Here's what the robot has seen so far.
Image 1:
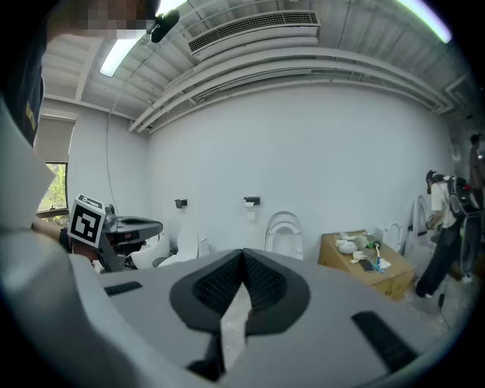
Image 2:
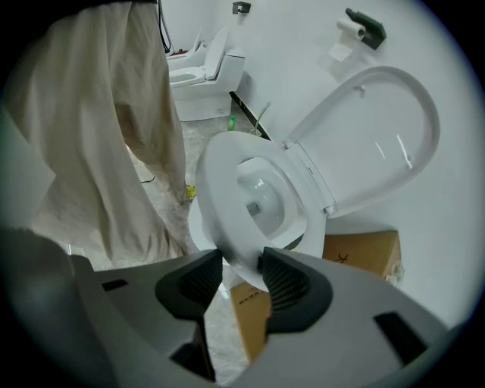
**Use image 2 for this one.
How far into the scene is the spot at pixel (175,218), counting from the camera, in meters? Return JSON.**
{"value_m": 0.70}

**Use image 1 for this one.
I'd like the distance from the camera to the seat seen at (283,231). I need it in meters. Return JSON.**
{"value_m": 1.05}

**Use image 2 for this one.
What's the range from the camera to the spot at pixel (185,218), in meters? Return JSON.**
{"value_m": 0.72}

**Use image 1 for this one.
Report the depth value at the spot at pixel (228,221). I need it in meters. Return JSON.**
{"value_m": 1.44}

